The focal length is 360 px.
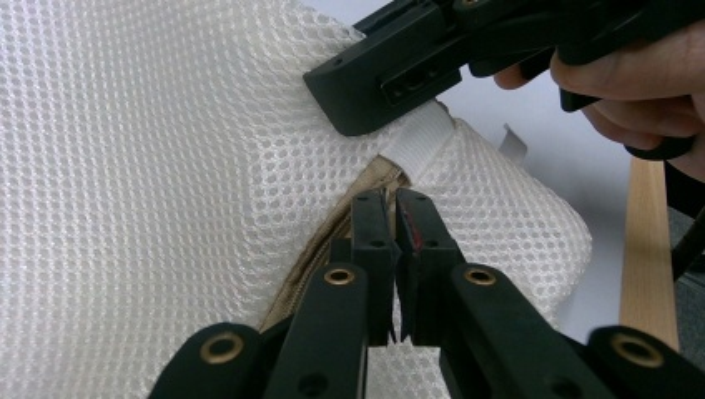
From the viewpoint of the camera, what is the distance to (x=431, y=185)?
151mm

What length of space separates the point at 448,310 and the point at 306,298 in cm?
3.0

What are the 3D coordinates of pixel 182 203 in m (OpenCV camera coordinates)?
(-0.070, 0.002, 0.149)

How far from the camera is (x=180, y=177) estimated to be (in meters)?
0.149

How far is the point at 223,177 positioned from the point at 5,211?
0.271 feet

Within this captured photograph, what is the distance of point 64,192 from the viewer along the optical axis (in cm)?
14.4

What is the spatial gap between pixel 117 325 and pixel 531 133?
25.9 centimetres

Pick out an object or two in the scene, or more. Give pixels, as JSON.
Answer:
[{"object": "tan zipper band", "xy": [333, 238]}]

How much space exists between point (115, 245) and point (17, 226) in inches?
1.36

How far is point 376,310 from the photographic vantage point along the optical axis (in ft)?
0.261

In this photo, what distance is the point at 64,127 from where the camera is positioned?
14.7cm

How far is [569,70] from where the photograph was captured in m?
0.131

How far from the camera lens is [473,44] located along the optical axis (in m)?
0.116

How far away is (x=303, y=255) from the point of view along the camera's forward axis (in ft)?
0.475

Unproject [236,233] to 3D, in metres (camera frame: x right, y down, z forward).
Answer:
(-0.047, 0.014, 0.145)
